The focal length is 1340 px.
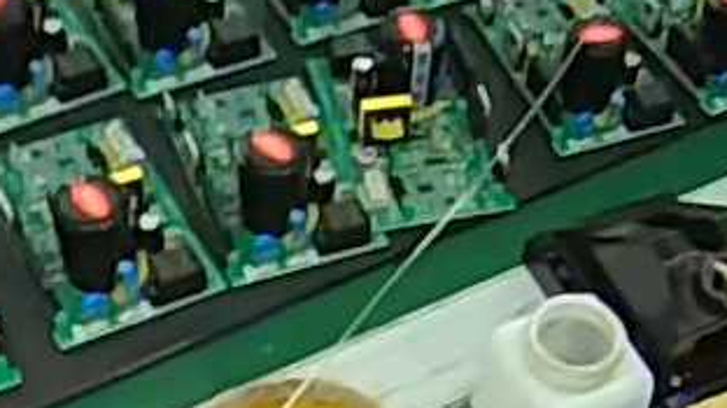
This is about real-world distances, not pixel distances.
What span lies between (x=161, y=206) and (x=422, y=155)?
121mm

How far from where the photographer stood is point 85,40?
67.0cm

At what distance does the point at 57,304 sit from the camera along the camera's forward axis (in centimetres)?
55.9

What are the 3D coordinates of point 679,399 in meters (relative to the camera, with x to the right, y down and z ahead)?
(0.126, 0.078, 0.524)

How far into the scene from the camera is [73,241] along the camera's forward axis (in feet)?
1.814

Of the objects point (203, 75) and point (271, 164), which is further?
point (203, 75)

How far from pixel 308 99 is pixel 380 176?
5.8cm

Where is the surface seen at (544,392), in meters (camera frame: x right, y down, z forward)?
(0.064, 0.067, 0.470)

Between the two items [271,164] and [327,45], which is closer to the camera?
[271,164]

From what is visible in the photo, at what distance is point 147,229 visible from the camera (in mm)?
572

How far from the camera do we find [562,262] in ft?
1.869

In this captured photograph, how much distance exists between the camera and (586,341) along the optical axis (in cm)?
54.0

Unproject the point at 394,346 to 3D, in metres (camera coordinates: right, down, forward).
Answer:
(0.013, 0.059, 0.554)

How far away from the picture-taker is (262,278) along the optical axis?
58.2 cm

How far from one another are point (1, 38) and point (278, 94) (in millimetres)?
123

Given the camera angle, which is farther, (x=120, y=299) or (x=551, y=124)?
(x=551, y=124)

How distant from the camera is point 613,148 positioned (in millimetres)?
647

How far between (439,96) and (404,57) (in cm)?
3.1

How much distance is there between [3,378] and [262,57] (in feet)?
0.691

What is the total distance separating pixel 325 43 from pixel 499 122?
0.312 ft

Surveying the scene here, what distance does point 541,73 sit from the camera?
66.8 centimetres
